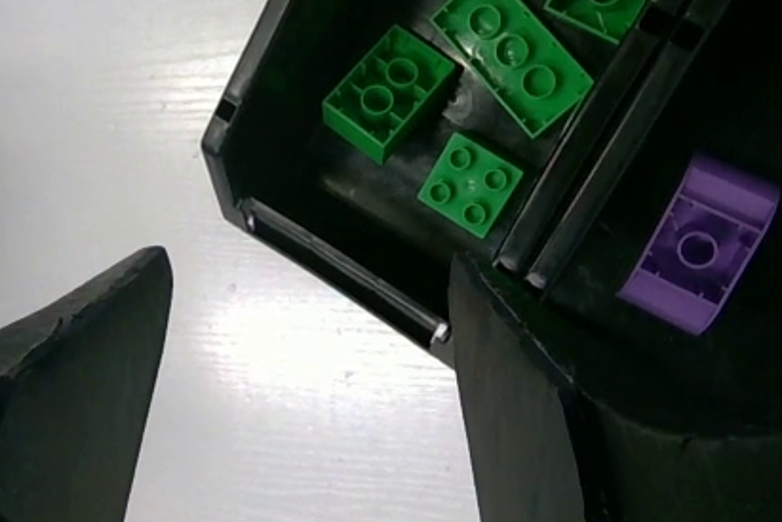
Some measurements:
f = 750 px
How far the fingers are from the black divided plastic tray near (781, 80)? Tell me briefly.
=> Close to 21 centimeters.
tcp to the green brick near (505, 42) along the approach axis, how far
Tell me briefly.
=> 15 centimeters in the pointing direction.
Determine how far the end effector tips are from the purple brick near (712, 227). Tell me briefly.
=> About 18 centimeters from the purple brick near (712, 227).
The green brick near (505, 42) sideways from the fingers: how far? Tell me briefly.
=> Maybe 7 centimeters right.
